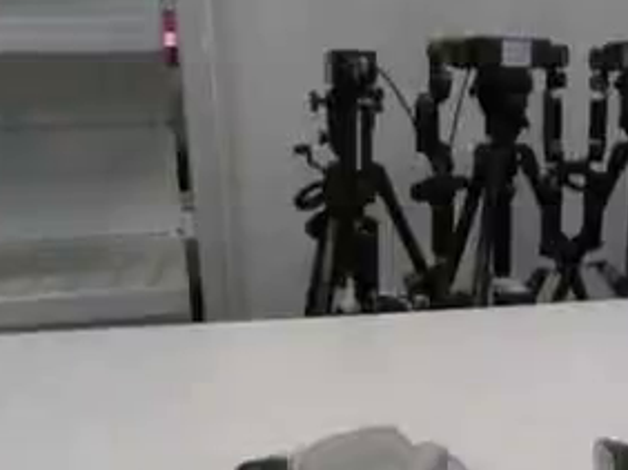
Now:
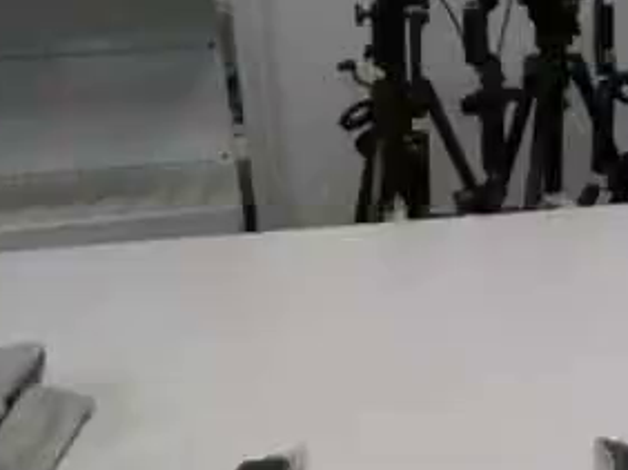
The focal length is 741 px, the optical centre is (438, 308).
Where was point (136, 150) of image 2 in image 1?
[90, 223]
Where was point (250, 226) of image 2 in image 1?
[197, 307]
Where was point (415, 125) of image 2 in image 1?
[366, 211]
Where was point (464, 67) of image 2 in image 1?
[415, 155]
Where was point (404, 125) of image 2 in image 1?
[355, 211]
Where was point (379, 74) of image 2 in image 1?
[333, 159]
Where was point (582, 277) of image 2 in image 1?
[508, 383]
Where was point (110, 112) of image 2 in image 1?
[64, 185]
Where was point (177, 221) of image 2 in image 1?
[123, 300]
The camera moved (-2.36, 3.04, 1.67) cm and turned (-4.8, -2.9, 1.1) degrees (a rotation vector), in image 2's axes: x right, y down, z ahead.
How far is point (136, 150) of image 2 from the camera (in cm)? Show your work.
Same point in image 1: (90, 223)
Lens distortion: small
Corrected for the turn = (90, 223) rotated by (4.8, 2.9, -1.1) degrees = (129, 168)
Parallax in y = 168 - 150 = 18 px
Pixels from centre = 168 - 308 = -140 px
Depth = (focal length × move down - pixels from centre × move ahead) / parallax = (741 × 3.04 - (-140) × 1.67) / 18 = (2252.64 - (-233.8)) / 18 = 2486.44 / 18 = 138.1 cm
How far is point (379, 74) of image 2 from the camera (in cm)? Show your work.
Same point in image 1: (333, 159)
Lens distortion: small
Corrected for the turn = (333, 159) rotated by (4.8, 2.9, -1.1) degrees = (366, 96)
Parallax in y = 96 - 74 = 22 px
Pixels from centre = 96 - 308 = -212 px
Depth = (focal length × move down - pixels from centre × move ahead) / parallax = (741 × 3.04 - (-212) × 1.67) / 22 = (2252.64 - (-354.04)) / 22 = 2606.68 / 22 = 118.5 cm
